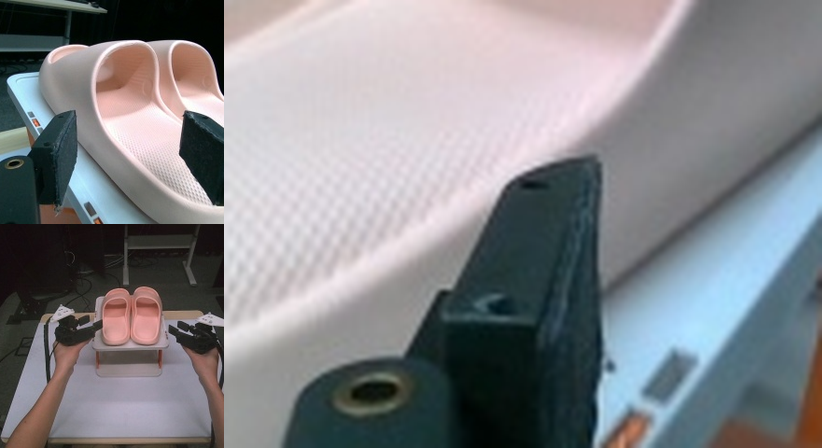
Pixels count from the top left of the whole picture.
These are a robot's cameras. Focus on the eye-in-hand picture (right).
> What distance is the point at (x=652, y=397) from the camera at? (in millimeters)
It's 133 millimeters away.
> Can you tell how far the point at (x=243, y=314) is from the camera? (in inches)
5.0 inches or so.
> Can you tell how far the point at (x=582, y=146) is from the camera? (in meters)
That's 0.142 meters.
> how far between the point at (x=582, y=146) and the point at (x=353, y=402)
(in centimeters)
Around 7.7 centimeters.
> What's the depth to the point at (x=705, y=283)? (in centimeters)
15.0 centimeters.
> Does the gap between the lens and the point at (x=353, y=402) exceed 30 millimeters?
yes
